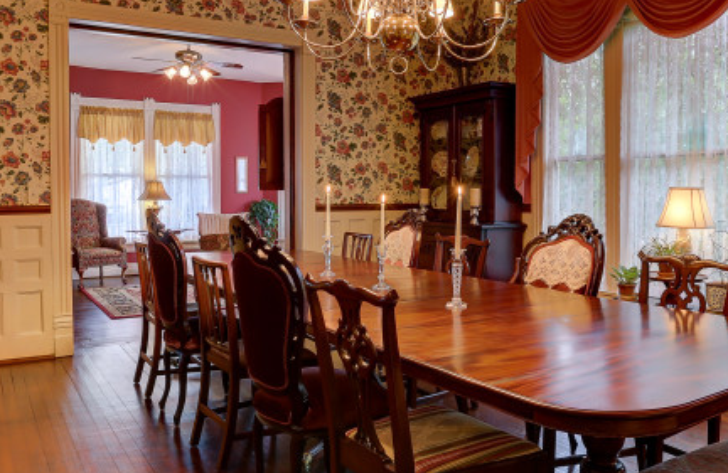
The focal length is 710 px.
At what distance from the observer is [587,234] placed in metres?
3.17

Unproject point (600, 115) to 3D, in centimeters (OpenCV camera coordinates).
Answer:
(163, -83, 469)

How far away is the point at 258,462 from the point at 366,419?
86cm

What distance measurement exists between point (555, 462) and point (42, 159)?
4082 mm

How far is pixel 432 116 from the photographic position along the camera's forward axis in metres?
5.92

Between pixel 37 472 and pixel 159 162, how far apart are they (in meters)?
7.57

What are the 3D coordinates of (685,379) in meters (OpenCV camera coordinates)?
(0.74, 0.33, 1.57)

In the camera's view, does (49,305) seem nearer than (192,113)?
Yes

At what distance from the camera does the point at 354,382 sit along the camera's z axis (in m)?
1.91

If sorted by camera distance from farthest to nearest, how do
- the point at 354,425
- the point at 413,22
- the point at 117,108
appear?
the point at 117,108, the point at 413,22, the point at 354,425

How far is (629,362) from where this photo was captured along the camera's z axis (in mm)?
1726

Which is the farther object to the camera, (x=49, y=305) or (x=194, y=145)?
(x=194, y=145)

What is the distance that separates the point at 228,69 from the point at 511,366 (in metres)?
8.44

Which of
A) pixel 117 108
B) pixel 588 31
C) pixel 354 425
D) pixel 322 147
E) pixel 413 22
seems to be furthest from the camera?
pixel 117 108

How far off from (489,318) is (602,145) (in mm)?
2816

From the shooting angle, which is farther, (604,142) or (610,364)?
(604,142)

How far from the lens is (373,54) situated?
19.9 ft

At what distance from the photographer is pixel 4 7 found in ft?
15.7

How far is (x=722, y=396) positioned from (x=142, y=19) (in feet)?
15.6

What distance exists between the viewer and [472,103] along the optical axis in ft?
17.8

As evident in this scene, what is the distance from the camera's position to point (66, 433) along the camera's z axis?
11.3ft

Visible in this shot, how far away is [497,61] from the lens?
561 cm

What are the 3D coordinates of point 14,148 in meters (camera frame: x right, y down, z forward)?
(-2.28, -0.58, 4.88)
